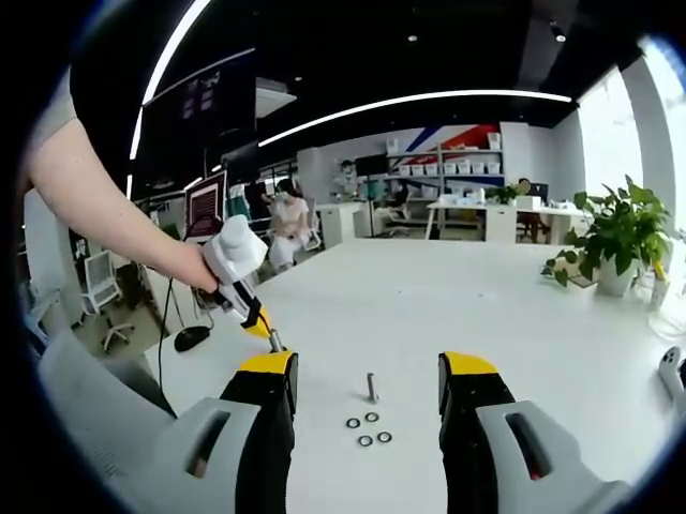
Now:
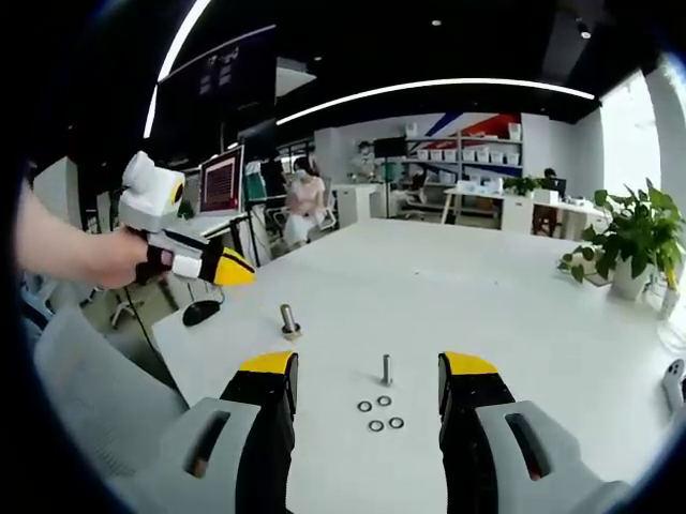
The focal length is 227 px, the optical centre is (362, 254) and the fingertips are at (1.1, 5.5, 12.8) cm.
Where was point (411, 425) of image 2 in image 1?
[398, 439]
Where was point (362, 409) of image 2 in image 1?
[351, 426]
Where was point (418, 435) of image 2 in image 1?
[406, 447]
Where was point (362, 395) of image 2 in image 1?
[351, 412]
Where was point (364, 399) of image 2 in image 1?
[353, 417]
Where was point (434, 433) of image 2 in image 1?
[434, 434]
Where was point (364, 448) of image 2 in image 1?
[355, 461]
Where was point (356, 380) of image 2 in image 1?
[344, 398]
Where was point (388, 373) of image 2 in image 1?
[374, 390]
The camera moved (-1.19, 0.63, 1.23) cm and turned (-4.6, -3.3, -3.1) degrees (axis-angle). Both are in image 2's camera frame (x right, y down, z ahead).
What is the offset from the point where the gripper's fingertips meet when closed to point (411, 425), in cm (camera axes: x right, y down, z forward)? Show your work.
Same point in image 1: (398, 439)
Lens distortion: too large to triangulate
Depth by eye ≈ 21.5 cm
Right of the camera ≈ 5.9 cm
Down from the camera ≈ 21.0 cm
Offset = (right, down, depth) - fingertips = (5.9, 21.0, 21.5) - (1.1, 5.5, 12.8) = (4.8, 15.5, 8.7) cm
If I closed now, would that point be between the fingertips? no
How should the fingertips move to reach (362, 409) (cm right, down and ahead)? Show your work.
Same point in image 1: (351, 426)
Lens distortion: too large to triangulate
Depth by eye ≈ 24.5 cm
Right of the camera ≈ 0.0 cm
Down from the camera ≈ 20.2 cm
Offset = (right, down, depth) - fingertips = (0.0, 20.2, 24.5) - (1.1, 5.5, 12.8) = (-1.1, 14.7, 11.7) cm
If I closed now, would that point be between the fingertips? no
